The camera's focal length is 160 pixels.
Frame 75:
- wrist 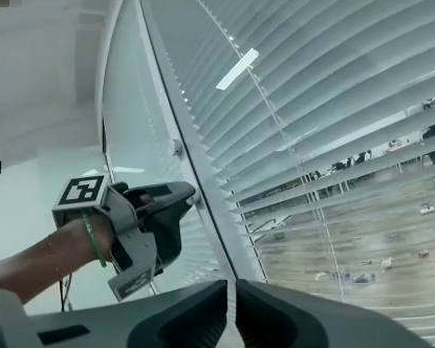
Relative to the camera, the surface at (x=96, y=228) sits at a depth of 149 mm.
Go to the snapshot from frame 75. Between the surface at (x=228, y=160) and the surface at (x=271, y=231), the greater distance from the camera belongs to the surface at (x=228, y=160).
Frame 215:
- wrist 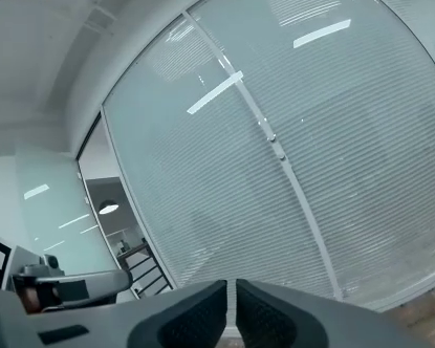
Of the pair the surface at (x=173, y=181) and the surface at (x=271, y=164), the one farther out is the surface at (x=173, y=181).
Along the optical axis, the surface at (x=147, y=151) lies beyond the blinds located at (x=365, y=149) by 538 mm.
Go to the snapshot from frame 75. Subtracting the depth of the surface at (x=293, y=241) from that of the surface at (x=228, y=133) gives 70 mm.
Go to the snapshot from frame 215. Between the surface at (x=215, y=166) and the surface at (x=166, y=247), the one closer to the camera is the surface at (x=215, y=166).
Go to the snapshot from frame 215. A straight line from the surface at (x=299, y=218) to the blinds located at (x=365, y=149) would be 460 mm long.
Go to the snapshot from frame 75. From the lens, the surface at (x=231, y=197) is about 263 mm away.
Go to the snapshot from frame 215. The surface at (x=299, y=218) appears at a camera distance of 700 mm.
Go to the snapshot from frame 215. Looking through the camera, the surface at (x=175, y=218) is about 1011 mm away.
